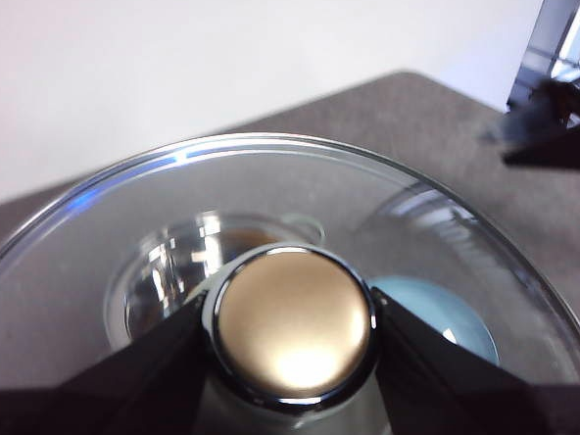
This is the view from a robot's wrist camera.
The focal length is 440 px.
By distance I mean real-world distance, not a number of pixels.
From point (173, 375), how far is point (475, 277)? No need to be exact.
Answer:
167 mm
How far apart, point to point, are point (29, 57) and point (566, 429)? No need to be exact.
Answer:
796 mm
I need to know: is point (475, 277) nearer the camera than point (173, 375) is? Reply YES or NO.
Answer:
NO
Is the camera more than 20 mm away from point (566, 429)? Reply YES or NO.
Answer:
YES
